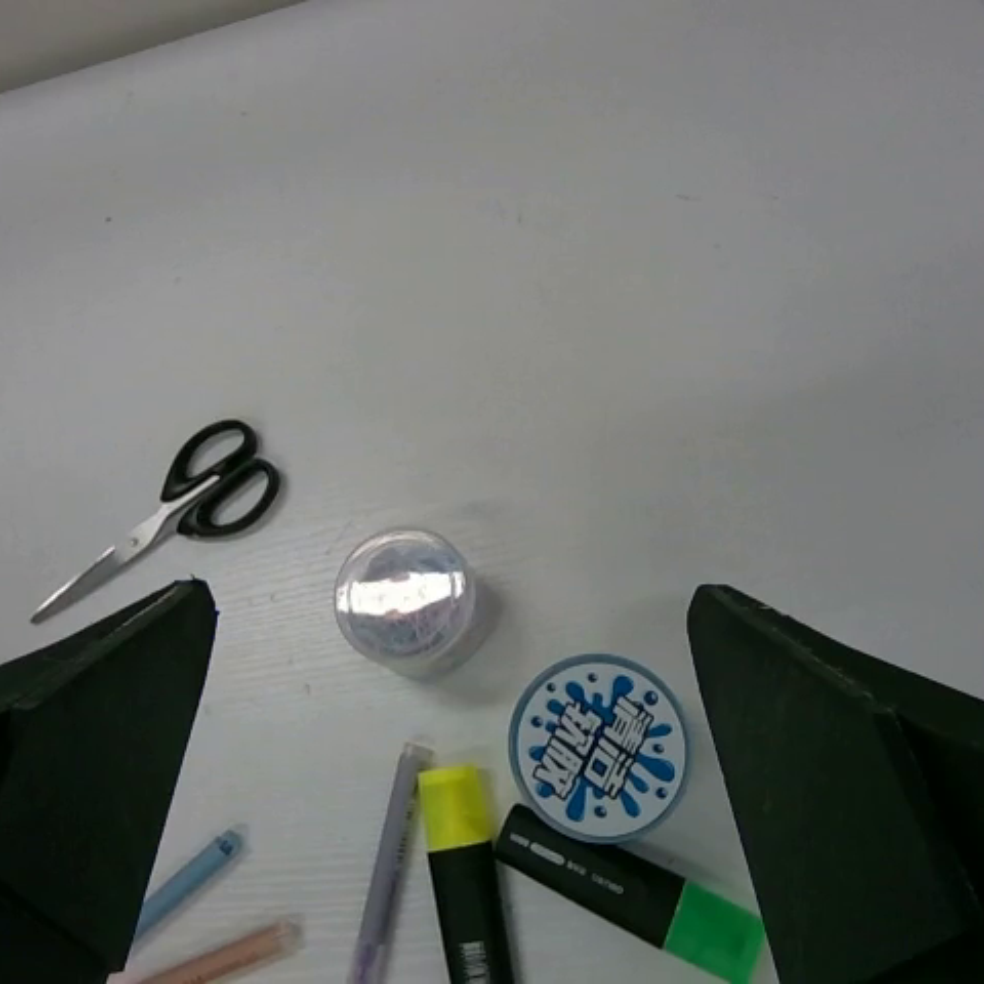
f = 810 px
**If a cord tied at the lens exactly reached the blue roll, would it be too short for the scissors?**
yes

**Counting the blue roll and the scissors, how many lie further right in the image than the scissors: one or none?**
one

**If you cut the photo in half but wanted to keep the scissors, which half would you throw away, right or left?**
right

**If a flash went off at the camera, which object would its light reach last, the blue roll or the scissors?**
the scissors

